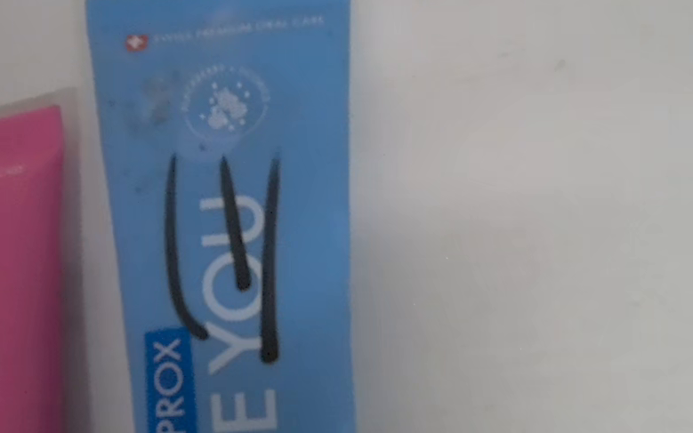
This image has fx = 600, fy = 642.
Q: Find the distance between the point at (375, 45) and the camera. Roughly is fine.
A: It's 11 centimeters away.
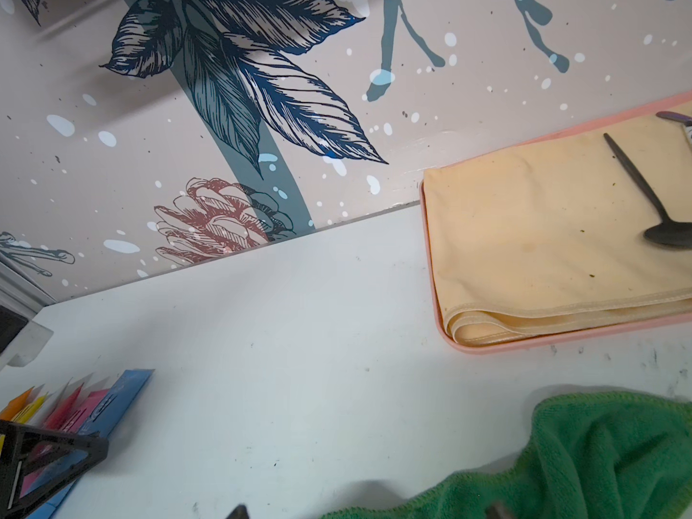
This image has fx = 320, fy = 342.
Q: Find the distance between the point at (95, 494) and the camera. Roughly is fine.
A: It's 32 centimeters away.
